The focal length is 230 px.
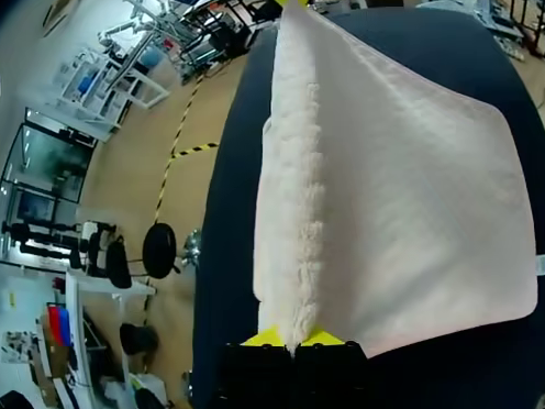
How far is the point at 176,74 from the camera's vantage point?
2.463 m

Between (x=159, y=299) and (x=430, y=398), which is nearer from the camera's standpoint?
(x=430, y=398)

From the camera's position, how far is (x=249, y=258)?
0.379 meters

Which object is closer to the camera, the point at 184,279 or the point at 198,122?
the point at 184,279

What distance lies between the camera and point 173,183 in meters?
1.763

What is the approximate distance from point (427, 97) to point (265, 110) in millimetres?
316

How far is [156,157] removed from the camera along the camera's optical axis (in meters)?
2.024

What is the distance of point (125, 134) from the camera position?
106.91 inches

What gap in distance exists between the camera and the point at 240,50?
1.924 metres

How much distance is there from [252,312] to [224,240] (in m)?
0.141

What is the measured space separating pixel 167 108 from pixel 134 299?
6.435 ft

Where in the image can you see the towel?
[390,190]

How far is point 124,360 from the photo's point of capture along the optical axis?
1351mm

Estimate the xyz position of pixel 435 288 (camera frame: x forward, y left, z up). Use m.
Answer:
(0.192, -0.174, -0.086)

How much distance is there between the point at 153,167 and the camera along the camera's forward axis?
2.004 m

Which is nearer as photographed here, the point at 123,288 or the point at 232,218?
the point at 232,218

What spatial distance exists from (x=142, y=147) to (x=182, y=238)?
1.420 meters

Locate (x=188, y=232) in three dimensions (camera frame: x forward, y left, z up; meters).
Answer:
(1.522, 0.580, -0.181)
